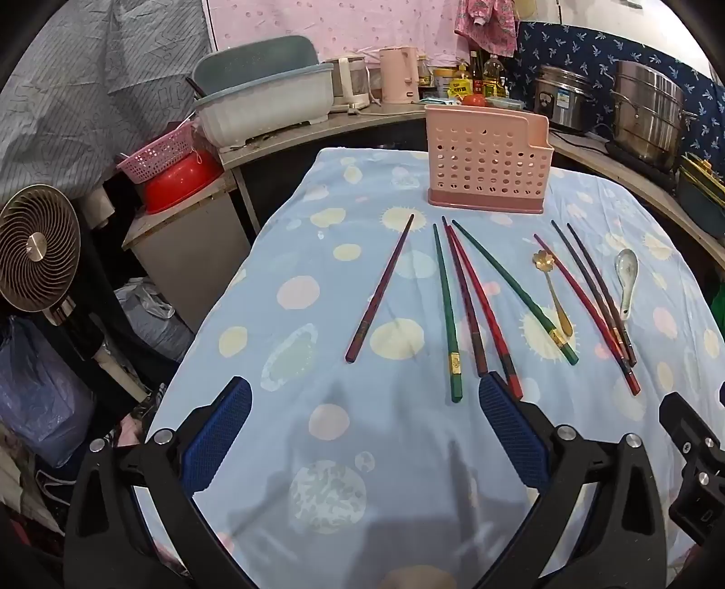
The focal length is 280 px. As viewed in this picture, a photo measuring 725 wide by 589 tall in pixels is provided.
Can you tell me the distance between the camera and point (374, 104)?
0.920 m

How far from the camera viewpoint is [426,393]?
0.634ft

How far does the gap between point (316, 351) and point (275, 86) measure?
0.703 metres

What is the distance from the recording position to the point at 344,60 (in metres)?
0.675

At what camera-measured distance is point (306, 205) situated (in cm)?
42.6

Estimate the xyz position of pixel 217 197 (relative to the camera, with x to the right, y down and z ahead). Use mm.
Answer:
(-380, -253, 627)

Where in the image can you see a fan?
(36, 253)

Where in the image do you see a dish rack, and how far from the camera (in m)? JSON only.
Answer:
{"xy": [267, 99], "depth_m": 0.576}

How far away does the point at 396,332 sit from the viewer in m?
0.238

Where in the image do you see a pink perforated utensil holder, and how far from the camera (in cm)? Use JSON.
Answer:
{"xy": [489, 165], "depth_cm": 32.4}

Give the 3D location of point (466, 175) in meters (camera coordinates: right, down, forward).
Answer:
(0.144, -0.166, 0.346)

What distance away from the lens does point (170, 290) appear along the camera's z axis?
694 millimetres

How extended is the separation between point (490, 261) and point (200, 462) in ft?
1.020

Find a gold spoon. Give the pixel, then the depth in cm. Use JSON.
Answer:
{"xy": [553, 294], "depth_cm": 24.5}

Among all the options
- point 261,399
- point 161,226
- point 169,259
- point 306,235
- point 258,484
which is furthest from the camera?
point 169,259

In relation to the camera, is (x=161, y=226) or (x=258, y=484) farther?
(x=161, y=226)

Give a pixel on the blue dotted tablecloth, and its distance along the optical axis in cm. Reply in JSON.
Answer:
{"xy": [317, 430], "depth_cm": 18.0}

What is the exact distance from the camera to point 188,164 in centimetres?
63.3

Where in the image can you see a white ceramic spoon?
(627, 281)

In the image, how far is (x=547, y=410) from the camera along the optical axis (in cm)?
16.4

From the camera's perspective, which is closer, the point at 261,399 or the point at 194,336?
the point at 261,399

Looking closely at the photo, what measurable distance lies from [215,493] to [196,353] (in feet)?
0.481

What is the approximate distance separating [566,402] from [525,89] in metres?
1.550
